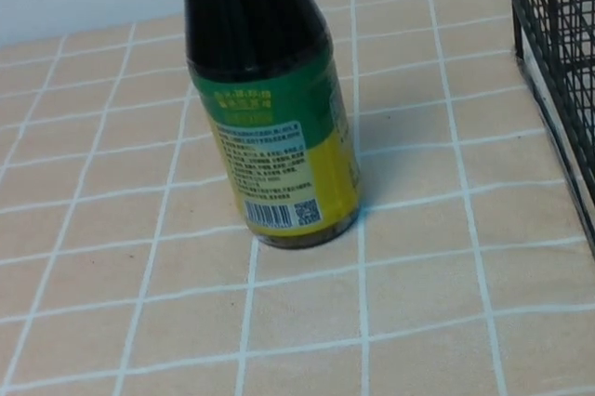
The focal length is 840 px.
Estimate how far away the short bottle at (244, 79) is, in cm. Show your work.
True span ≈ 5.2 cm
Edges: (196, 89), (333, 61)
Span in the image = √((333 - 196)² + (89 - 61)²) = 140 px
Distance from the camera = focal length · true span / span in the image = 840 · 5.2 / 140 = 31.2 cm
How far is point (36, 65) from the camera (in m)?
0.532
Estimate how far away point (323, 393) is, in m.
0.305
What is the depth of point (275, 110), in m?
0.311
